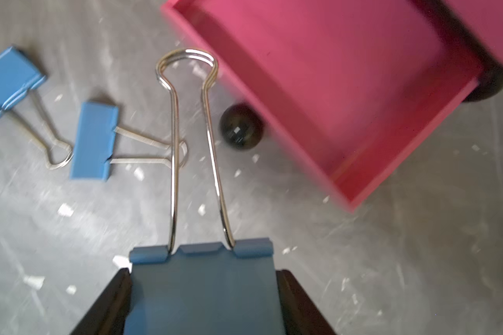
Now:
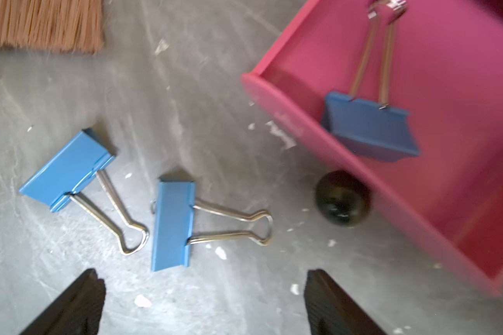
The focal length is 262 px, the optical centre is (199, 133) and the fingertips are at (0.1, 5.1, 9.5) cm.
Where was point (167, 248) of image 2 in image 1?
[86, 161]
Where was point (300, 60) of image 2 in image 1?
out of view
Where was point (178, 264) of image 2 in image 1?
[97, 177]
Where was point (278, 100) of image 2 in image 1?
[181, 29]
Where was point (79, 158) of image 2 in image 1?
[8, 74]
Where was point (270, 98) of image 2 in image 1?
[176, 27]
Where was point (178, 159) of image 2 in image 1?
[106, 87]
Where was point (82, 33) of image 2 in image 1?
out of view
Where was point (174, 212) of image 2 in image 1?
[95, 131]
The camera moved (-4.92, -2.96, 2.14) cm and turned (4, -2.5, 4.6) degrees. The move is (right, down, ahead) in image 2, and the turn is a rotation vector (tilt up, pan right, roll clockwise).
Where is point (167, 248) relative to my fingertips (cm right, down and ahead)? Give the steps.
In image 1: (86, 161)
Lens distortion: small
Corrected for the turn = (86, 161) rotated by (-4, 2.5, -4.6) degrees = (101, 188)
Disparity in x = 101 − 167 = -66 px
Pixels from centre = 101 − 199 = -98 px
Depth = (focal length × move right − pixels from centre × move ahead) ÷ disparity = (262 × (-4.92) − (-98) × 2.14) ÷ (-66) = (-1289.04 − (-209.72)) ÷ (-66) = -1079.32 ÷ (-66) = 16.4 cm
Right of the camera ≈ -2.1 cm
Down from the camera ≈ 6.7 cm
From the fingertips = (right, down, depth) − fingertips = (-2.1, 6.7, 16.4) − (0.1, 5.1, 9.5) = (-2.2, 1.6, 6.9) cm
Would the fingertips close on that exact spot? no
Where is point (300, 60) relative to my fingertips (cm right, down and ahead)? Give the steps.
In image 1: out of view, so can't triangulate
Depth by eye ≈ 17.6 cm
Right of the camera ≈ 6.8 cm
Down from the camera ≈ -4.6 cm
From the fingertips = (right, down, depth) − fingertips = (6.8, -4.6, 17.6) − (0.1, 5.1, 9.5) = (6.7, -9.7, 8.1) cm
Would the fingertips close on that exact spot? no
